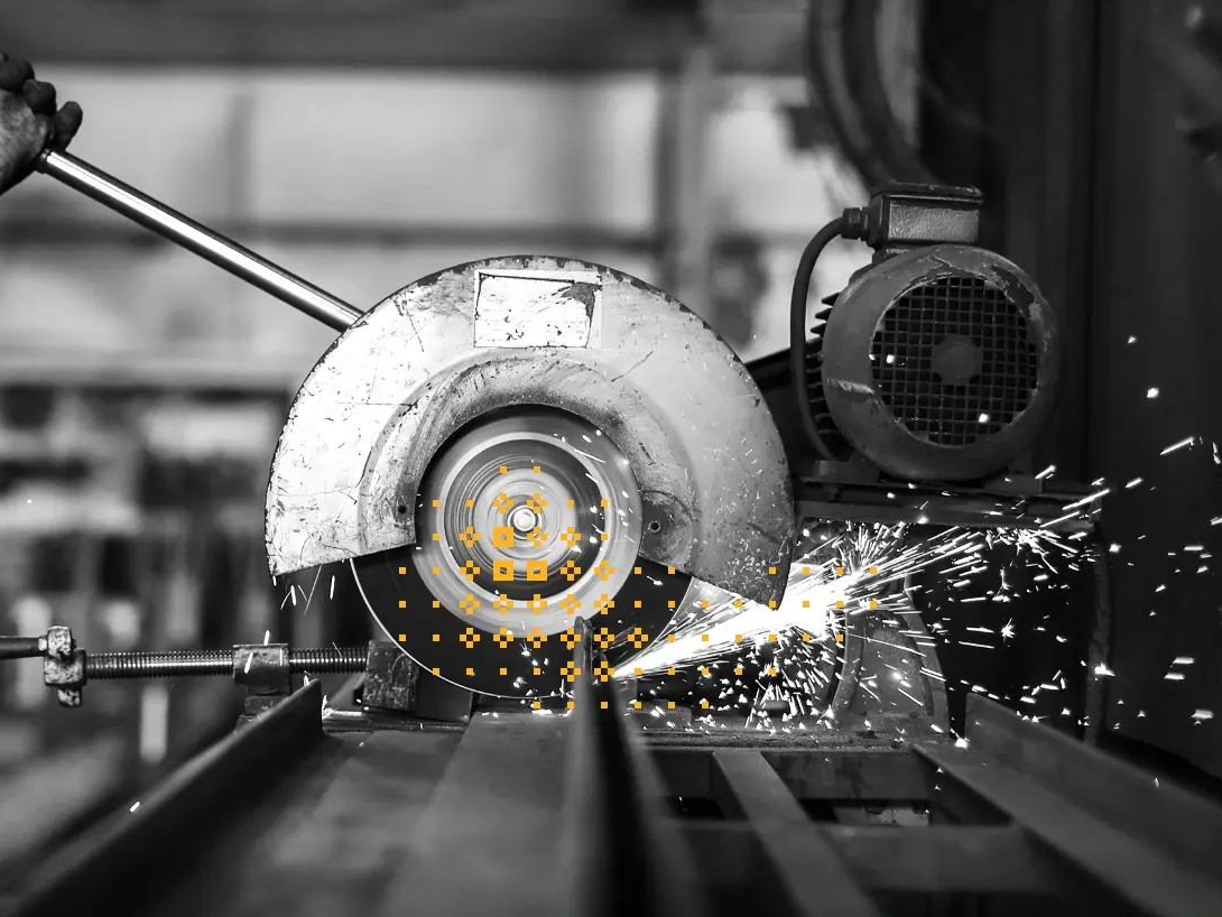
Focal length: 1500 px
[request] Hey, how wide's the chrome handle rod located at (x=200, y=241)? Tell me briefly.
[reply] Somewhere near 0.03 metres.
[request] Would you mind estimating how wide the threaded rod located at (x=215, y=665) is? Tell me briefly.
[reply] Probably around 0.02 metres.
[request] Grasp planning: width of the motor housing located at (x=938, y=362)? Tell me briefly.
[reply] About 0.25 metres, judging by the image.
[request] What's the straight distance from the abrasive cutting disc located at (x=521, y=558) over to the chrome handle rod located at (x=200, y=241)? Tell me briefly.
[reply] Just about 0.54 metres.
